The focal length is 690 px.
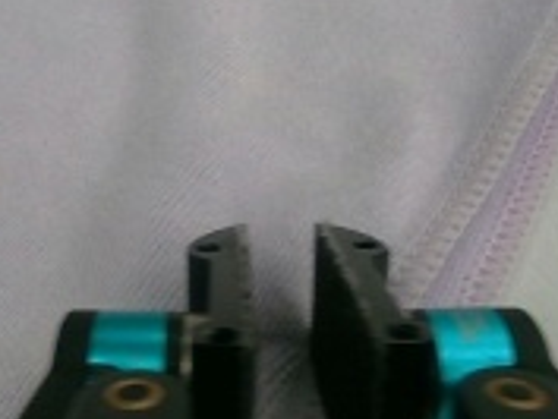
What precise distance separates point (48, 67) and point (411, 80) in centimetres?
7.5

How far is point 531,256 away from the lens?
0.125 metres

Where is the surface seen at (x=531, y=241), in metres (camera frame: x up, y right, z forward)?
(-0.006, 0.044, 0.126)

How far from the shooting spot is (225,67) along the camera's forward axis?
135mm

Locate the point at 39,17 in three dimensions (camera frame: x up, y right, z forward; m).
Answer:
(0.042, -0.053, 0.149)

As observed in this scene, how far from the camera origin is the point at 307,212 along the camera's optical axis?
111 mm

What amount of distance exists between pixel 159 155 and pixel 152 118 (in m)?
0.011

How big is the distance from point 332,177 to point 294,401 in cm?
4.0

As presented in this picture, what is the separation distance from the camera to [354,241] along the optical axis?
3.71 inches

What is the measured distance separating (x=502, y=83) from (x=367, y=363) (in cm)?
9.1

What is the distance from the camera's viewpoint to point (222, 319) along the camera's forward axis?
76mm

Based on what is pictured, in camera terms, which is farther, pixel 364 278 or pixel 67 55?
pixel 67 55

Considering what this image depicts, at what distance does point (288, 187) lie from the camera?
0.114 meters

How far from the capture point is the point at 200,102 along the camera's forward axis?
128mm

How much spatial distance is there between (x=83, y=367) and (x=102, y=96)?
7.1 cm

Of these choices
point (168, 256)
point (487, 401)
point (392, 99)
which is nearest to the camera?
point (487, 401)

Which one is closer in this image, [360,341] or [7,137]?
[360,341]

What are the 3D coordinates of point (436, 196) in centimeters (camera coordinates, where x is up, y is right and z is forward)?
(0.2, 2.6, 11.6)

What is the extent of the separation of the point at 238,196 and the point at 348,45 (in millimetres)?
57

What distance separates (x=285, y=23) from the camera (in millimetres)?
156

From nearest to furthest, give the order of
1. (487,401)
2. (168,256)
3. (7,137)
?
(487,401), (168,256), (7,137)

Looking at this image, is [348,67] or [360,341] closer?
[360,341]

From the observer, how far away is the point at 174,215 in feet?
0.357
